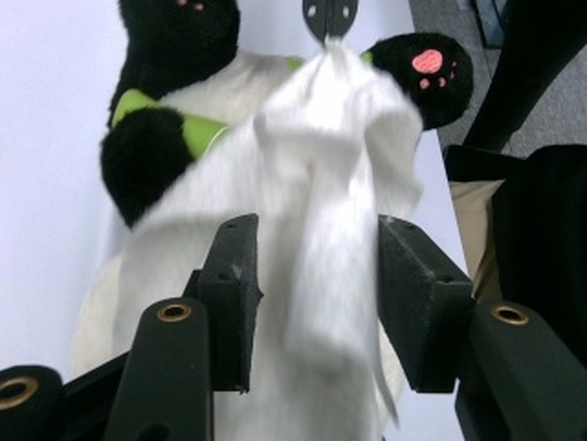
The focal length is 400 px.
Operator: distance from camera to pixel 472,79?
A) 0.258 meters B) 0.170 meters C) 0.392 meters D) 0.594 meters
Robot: B
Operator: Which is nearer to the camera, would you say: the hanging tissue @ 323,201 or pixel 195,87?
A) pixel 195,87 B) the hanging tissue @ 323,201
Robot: B
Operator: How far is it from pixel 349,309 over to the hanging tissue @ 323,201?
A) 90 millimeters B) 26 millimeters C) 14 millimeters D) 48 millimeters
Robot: B
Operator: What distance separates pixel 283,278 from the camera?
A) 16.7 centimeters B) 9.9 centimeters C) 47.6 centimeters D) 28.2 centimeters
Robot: B
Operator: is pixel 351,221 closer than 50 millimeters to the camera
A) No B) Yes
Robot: A
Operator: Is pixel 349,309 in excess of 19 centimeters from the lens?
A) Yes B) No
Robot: B
